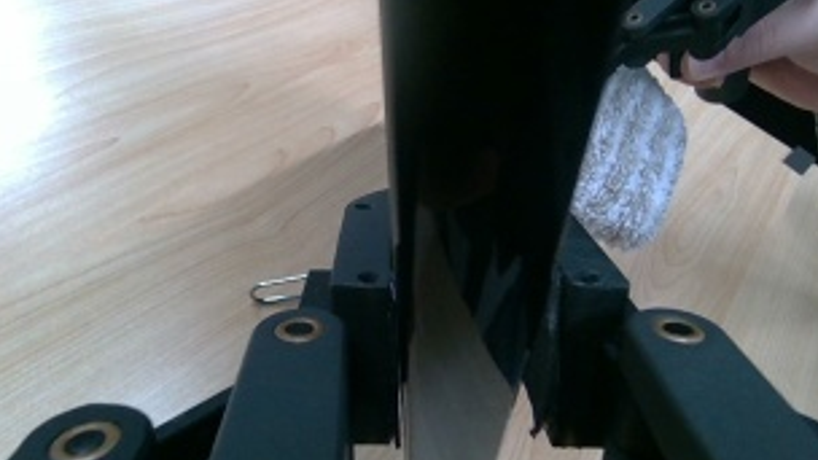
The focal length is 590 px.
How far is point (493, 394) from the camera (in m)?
0.08
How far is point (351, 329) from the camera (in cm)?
8.3
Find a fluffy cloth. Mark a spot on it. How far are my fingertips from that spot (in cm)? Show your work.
Where the fingertips would meet: pixel (444, 241), depth ≈ 11.2 cm
Fluffy cloth: pixel (636, 146), depth ≈ 22.5 cm
Forward = object depth − fingertip depth = 22.5 − 11.2 = 11.3 cm
Right of the fingertips ≈ 8.4 cm
Down from the fingertips ≈ -3.5 cm
Distance = √(forward² + right² + down²) = √(11.3² + 8.4² + (-3.5)²) = 14.5 cm
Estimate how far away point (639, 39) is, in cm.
20.1
